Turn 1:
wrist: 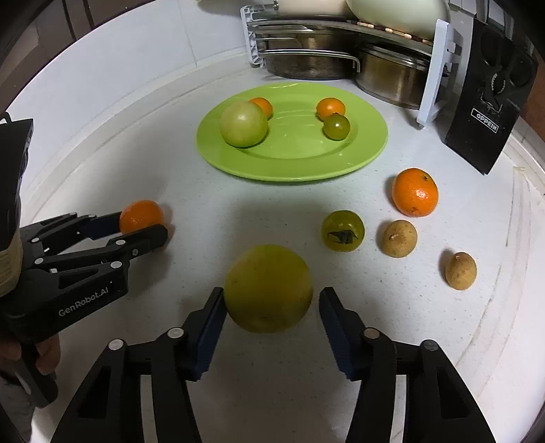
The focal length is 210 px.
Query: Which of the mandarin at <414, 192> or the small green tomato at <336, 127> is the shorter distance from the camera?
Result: The mandarin
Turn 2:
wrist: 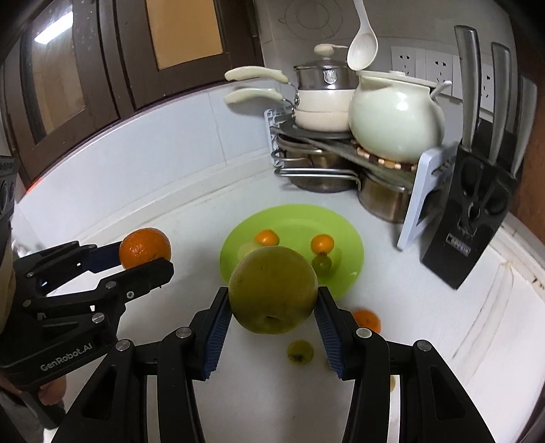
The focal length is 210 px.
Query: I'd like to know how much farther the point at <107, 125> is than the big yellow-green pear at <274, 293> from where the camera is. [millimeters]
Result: 277mm
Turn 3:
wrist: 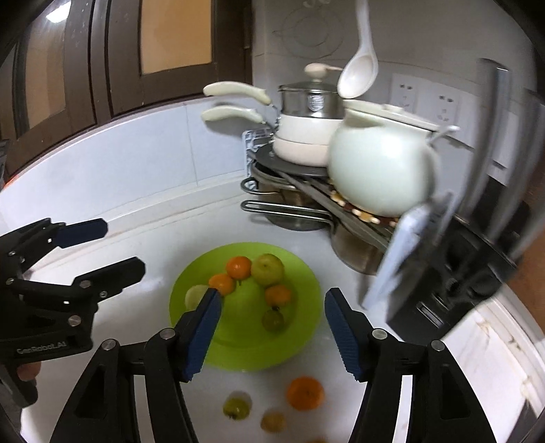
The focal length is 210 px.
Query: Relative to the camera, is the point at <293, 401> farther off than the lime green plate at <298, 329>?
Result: No
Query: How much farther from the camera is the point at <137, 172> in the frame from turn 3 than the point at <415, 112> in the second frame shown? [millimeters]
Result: 201mm
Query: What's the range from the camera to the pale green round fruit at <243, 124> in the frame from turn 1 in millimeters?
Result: 190mm
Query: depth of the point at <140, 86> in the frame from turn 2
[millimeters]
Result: 366mm
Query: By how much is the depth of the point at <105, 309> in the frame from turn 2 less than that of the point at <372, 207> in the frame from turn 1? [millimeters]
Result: 90mm
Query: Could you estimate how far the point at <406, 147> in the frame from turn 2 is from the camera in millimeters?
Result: 231mm
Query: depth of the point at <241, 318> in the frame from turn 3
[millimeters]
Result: 271mm
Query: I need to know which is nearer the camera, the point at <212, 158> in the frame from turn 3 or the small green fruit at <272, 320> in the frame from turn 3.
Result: The small green fruit at <272, 320> in the frame from turn 3
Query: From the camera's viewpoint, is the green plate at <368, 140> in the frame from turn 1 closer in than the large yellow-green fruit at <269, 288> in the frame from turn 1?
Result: No
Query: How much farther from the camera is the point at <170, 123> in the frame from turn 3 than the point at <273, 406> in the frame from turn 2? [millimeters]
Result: 215mm
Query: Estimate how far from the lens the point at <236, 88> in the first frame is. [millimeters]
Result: 347mm
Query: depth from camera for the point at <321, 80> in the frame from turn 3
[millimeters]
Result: 323mm
